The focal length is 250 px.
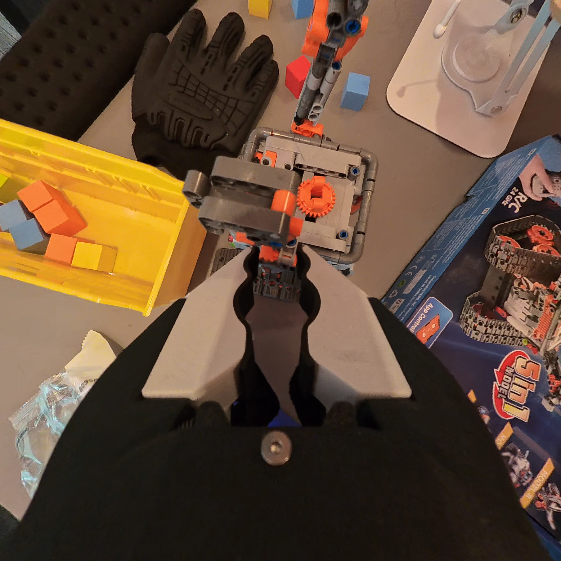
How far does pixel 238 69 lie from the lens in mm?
271

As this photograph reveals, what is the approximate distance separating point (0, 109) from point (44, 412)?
0.311 metres

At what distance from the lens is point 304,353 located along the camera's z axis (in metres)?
0.074

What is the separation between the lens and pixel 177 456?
49mm

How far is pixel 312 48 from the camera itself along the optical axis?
123 mm

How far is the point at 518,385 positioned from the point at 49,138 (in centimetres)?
43.6

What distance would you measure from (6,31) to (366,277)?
245.1cm

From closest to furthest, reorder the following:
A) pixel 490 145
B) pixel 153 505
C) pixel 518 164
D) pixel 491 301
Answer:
1. pixel 153 505
2. pixel 491 301
3. pixel 518 164
4. pixel 490 145

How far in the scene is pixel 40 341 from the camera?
0.262m

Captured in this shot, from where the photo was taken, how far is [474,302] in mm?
235

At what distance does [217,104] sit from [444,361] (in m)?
0.348

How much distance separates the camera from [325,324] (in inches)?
3.28

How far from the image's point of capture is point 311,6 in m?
0.307

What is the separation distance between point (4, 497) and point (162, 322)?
34.3 centimetres

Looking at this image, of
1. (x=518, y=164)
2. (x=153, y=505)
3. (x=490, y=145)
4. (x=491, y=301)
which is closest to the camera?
(x=153, y=505)

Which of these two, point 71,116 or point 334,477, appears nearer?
point 334,477

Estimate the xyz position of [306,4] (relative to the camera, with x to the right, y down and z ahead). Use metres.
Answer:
(0.033, -0.345, 0.303)

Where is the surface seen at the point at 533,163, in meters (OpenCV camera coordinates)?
(0.258, -0.119, 0.253)

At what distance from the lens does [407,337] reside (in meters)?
0.079

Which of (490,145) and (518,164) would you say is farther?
(490,145)

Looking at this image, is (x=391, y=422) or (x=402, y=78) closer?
(x=391, y=422)

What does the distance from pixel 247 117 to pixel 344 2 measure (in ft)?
0.667

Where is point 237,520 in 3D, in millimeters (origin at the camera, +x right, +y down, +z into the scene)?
(-7, 39, 42)
